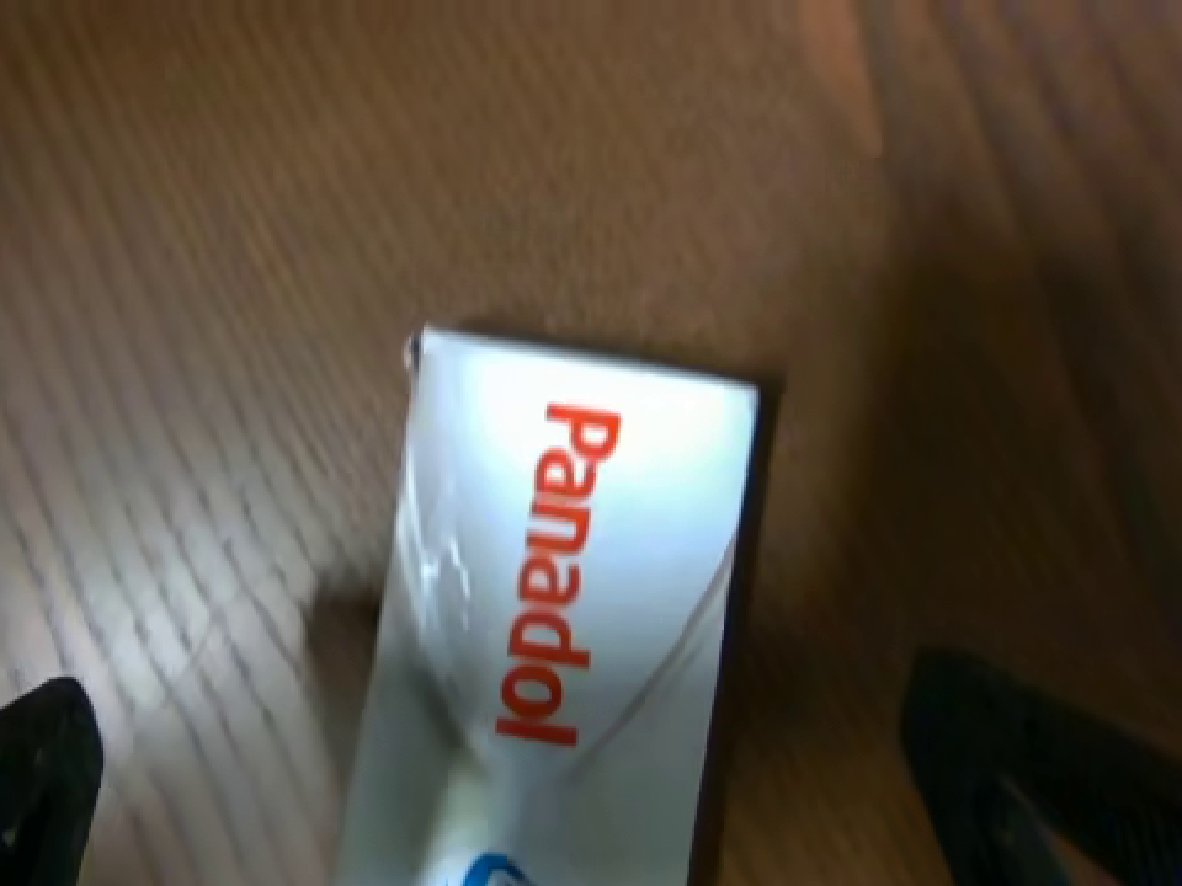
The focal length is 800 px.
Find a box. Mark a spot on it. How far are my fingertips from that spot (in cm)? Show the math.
Where the fingertips would meet: pixel (478, 733), depth ≈ 9.5 cm
Box: pixel (577, 451), depth ≈ 11.3 cm
Ahead = object depth − fingertip depth = 11.3 − 9.5 = 1.8 cm
Right of the fingertips ≈ 1.4 cm
Down from the fingertips ≈ -3.3 cm
Total distance = √(ahead² + right² + down²) = √(1.8² + 1.4² + (-3.3)²) = 4.0 cm
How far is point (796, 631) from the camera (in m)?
0.133
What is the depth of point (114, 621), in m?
0.138
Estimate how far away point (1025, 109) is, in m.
0.138
